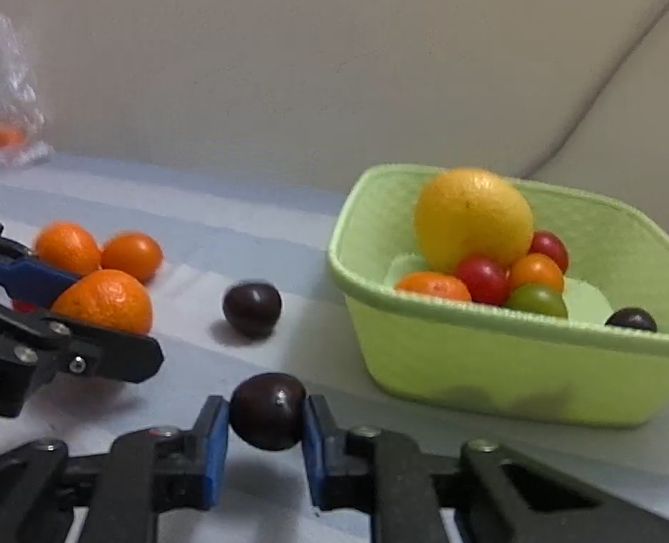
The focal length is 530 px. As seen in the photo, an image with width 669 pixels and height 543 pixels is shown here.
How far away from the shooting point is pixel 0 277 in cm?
17.5

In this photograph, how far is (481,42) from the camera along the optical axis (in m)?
0.369

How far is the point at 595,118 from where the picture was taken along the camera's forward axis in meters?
0.366

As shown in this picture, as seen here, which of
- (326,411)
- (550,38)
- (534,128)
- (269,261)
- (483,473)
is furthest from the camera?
(534,128)

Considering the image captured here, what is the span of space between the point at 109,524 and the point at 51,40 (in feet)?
1.850

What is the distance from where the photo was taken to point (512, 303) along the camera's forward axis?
23.4cm

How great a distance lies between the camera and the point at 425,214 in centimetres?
27.7

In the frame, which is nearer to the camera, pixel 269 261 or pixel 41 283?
pixel 41 283

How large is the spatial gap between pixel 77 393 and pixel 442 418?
146 mm

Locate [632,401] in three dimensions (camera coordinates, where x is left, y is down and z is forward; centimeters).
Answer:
(-11.9, 4.9, 18.4)

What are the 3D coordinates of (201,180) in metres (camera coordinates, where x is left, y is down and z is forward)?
(0.114, -0.079, 0.448)

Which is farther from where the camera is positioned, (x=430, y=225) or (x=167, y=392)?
(x=430, y=225)

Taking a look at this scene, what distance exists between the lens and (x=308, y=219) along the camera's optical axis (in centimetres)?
38.0

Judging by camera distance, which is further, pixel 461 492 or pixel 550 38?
pixel 550 38

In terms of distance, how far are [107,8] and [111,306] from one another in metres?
0.397

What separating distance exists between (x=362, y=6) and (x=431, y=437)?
0.329m

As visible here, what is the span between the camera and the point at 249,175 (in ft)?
1.564

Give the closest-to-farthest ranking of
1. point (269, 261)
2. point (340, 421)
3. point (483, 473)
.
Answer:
1. point (483, 473)
2. point (340, 421)
3. point (269, 261)

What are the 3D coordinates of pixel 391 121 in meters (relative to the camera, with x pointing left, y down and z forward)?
(-0.047, -0.120, 0.420)

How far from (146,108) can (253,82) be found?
0.387ft

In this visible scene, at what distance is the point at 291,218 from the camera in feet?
1.239

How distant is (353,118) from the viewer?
0.428 metres

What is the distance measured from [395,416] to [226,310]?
0.292 ft
